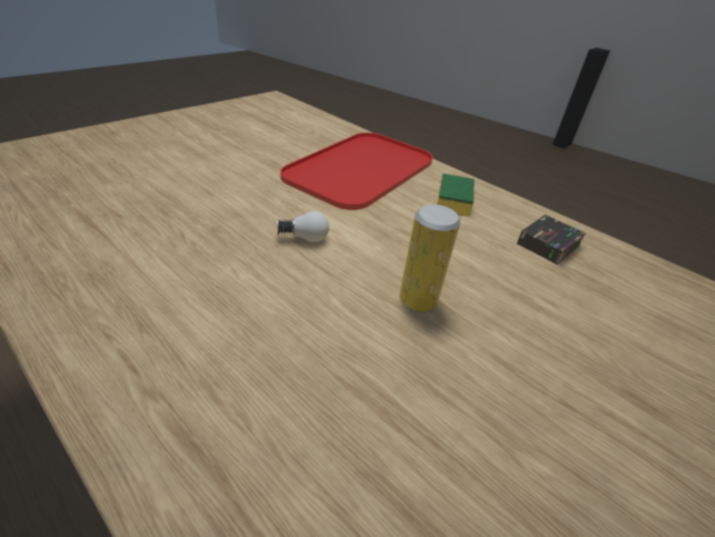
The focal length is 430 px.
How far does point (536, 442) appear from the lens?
42.4 cm

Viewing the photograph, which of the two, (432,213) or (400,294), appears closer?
(432,213)

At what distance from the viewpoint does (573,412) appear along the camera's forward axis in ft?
1.495

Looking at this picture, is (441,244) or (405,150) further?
(405,150)

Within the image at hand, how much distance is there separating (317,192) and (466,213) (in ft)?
0.869

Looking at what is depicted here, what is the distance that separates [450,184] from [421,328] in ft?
1.142

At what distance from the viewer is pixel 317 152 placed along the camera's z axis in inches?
35.14

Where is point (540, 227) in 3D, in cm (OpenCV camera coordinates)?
(29.9, -6.6, 69.7)

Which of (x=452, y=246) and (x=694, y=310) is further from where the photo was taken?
(x=694, y=310)

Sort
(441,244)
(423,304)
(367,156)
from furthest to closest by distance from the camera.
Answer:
(367,156) → (423,304) → (441,244)

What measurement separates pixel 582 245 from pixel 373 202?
1.188 ft

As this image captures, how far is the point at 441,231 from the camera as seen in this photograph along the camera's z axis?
474 millimetres

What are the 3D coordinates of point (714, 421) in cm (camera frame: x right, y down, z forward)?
(38.7, 16.5, 46.3)

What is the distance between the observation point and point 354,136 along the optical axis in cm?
98.0

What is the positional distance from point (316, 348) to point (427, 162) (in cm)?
54.8

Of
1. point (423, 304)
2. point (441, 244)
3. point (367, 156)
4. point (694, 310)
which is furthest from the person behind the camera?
point (367, 156)

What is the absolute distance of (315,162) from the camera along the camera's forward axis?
0.871m

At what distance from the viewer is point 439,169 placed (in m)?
0.903

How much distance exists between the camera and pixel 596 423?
0.447 metres

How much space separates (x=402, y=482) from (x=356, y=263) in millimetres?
317

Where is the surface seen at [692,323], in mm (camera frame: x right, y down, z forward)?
(460, 75, 586)

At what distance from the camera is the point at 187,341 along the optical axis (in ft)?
1.591

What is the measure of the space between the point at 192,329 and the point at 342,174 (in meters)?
0.458
